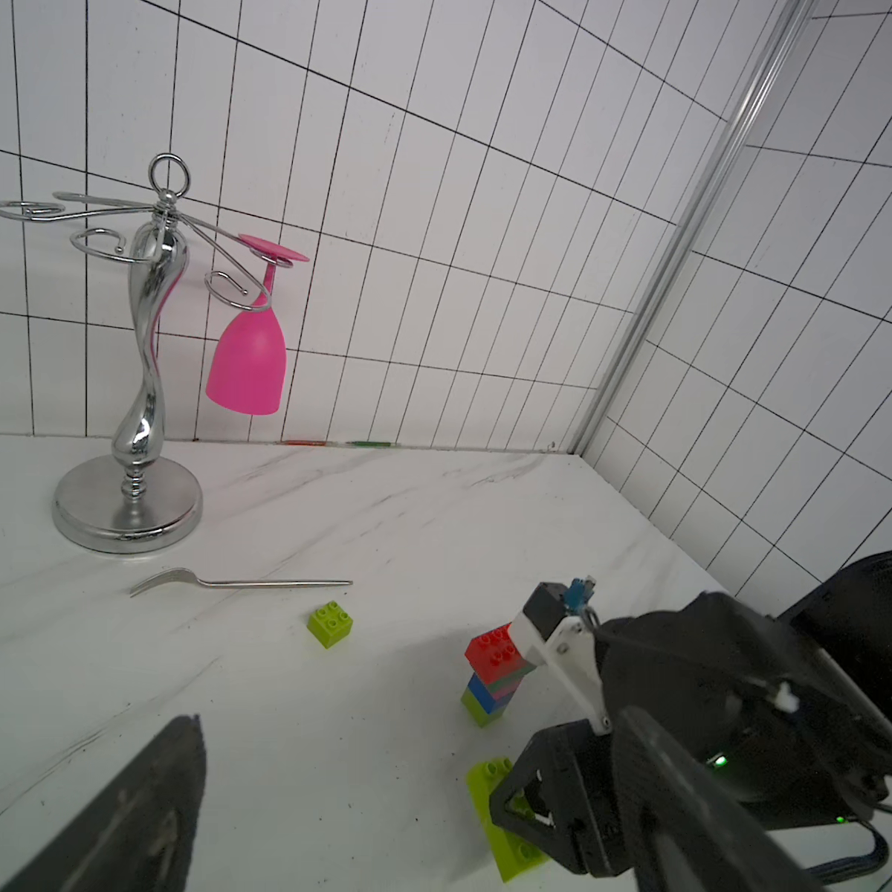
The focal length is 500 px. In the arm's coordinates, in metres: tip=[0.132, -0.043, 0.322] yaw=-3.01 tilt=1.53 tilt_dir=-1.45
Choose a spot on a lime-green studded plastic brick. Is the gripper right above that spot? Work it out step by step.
Lime-green studded plastic brick: at (330, 624)
Spot straight below the gripper: below the picture
Offset right in the picture: about 0.028 m
Offset up in the picture: about 0.287 m
Picture right, in the arm's axes = (cos(yaw), sin(yaw)) = (cos(-3.01), sin(-3.01)) = (-0.991, -0.131)
Picture up, in the arm's axes = (-sin(yaw), cos(yaw)) = (0.131, -0.991)
Move = offset right * picture right + offset up * picture up = 0.028 * (-0.991, -0.131) + 0.287 * (0.131, -0.991) = (0.010, -0.288) m
Goal = tip + move = (0.132, -0.043) + (0.010, -0.288) = (0.142, -0.331) m
Distance to move = sqrt(0.010^2 + (-0.288)^2) = 0.288 m
Lined up (within 0.02 m)? 0.288 >= 0.02, so no
